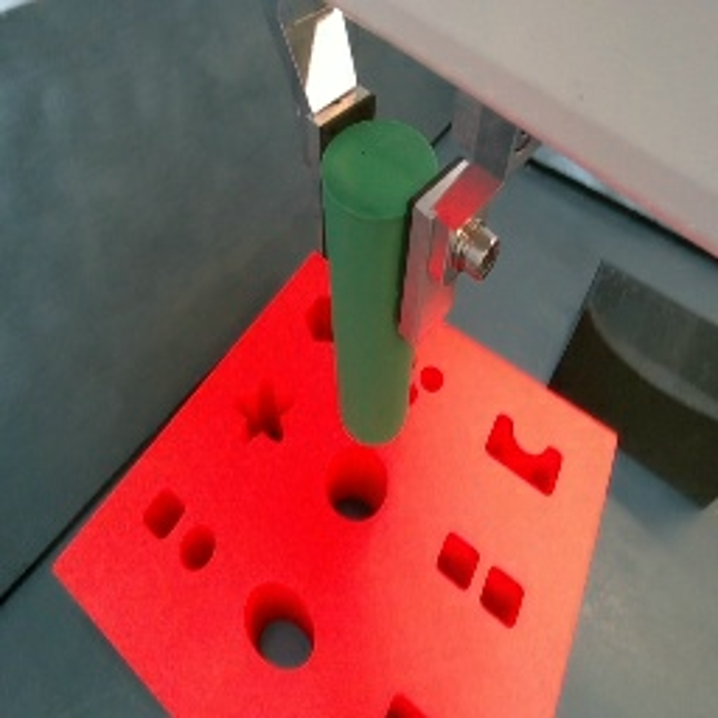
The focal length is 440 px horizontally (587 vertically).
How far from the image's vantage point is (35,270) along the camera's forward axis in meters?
0.266

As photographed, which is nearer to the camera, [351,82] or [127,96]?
[351,82]

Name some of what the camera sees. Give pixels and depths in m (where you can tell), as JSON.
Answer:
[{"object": "dark fixture", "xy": [652, 380]}, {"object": "red board", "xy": [208, 492], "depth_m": 0.241}]

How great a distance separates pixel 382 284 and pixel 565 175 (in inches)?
17.25

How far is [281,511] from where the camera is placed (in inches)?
9.34

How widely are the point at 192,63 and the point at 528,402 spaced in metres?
0.304

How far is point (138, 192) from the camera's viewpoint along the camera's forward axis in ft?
0.998

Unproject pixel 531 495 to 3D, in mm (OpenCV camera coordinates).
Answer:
(103, 57, 248)

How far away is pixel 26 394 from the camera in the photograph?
26.2cm

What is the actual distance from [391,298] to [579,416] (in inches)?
7.82

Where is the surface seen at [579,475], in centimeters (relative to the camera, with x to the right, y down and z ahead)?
(13.4, 5.0, 25.5)

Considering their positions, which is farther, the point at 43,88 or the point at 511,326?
the point at 511,326

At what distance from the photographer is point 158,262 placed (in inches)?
12.27

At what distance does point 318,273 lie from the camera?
327 mm

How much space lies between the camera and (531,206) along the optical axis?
46.3 cm

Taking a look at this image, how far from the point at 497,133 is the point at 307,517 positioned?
180mm

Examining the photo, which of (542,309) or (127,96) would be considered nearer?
(127,96)

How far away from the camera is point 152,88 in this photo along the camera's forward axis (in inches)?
12.25
